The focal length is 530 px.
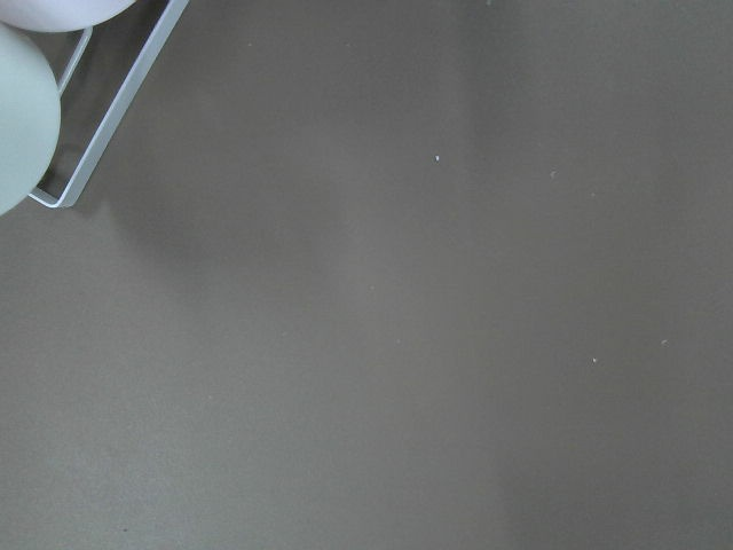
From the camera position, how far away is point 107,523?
300mm

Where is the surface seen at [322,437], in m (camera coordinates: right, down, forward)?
(-0.025, 0.088, 0.295)

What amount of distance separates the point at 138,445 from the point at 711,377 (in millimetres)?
321

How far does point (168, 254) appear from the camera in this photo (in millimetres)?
277

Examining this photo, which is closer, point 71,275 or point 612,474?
point 71,275

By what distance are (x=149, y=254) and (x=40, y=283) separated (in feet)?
0.194

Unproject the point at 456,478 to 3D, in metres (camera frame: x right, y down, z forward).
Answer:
(0.051, 0.113, 0.302)

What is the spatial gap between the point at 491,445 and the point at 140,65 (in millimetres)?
269

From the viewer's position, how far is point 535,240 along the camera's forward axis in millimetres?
281

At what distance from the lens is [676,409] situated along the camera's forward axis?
30.0 cm

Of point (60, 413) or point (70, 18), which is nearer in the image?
point (70, 18)

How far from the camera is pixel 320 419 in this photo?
294 millimetres

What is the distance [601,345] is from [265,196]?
7.80 inches

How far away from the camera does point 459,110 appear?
0.269 metres

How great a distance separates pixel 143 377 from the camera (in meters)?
0.287

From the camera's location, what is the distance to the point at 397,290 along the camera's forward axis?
28.3 centimetres

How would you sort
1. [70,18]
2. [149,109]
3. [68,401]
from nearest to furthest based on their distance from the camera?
[70,18], [149,109], [68,401]

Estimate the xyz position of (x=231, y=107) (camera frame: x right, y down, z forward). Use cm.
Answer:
(-6.7, -8.5, 26.6)

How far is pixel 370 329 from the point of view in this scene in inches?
11.28

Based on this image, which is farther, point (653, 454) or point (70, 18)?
point (653, 454)

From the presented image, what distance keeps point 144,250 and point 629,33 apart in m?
0.269

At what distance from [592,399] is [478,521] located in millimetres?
96

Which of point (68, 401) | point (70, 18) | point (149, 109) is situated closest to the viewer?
point (70, 18)
